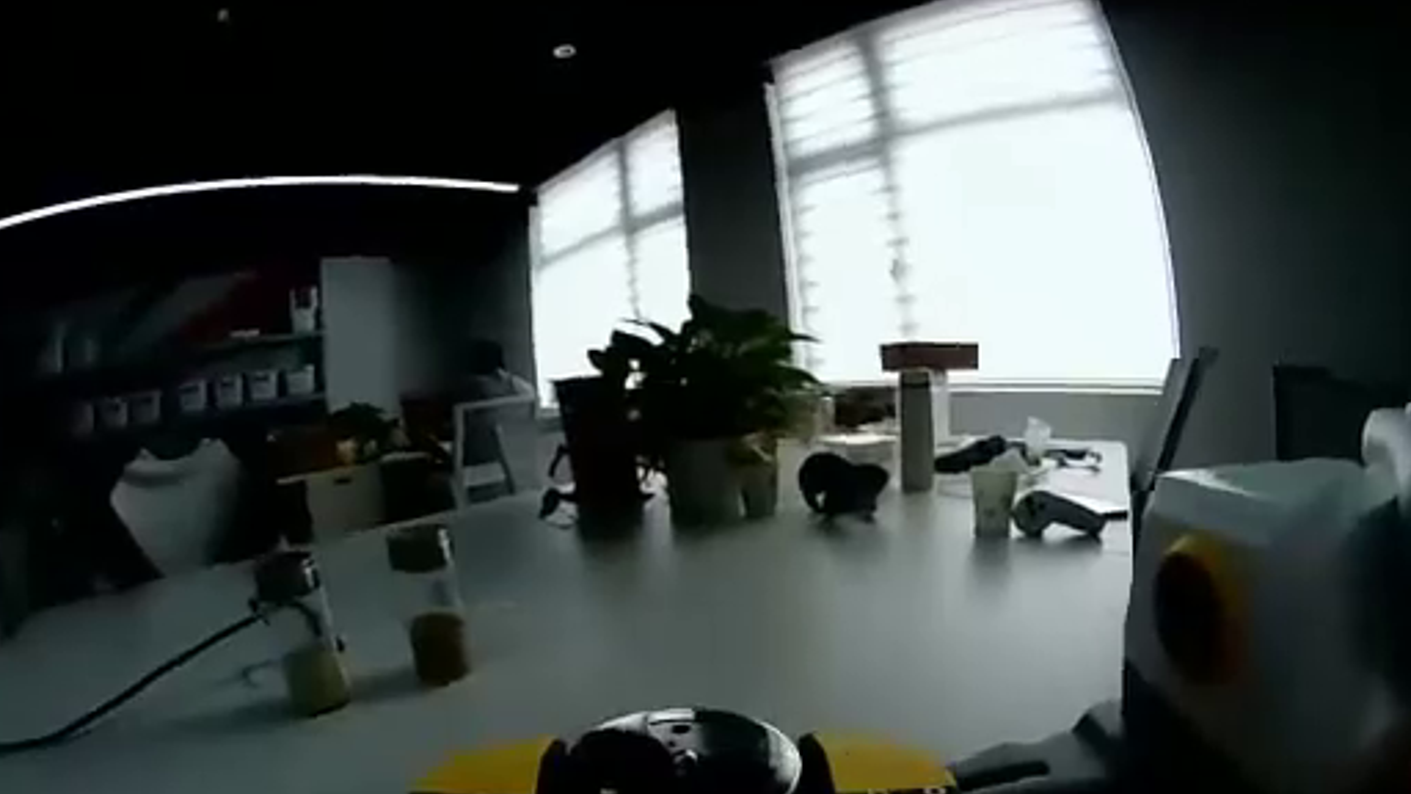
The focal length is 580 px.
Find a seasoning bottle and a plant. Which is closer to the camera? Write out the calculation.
Seasoning bottle: pixel (423, 558), depth ≈ 40.2 cm
Plant: pixel (715, 379), depth ≈ 87.9 cm
Comparison: 40.2 < 87.9
Closer to the camera: seasoning bottle
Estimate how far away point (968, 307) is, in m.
2.044
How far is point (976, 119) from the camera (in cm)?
179.2
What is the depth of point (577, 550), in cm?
79.5
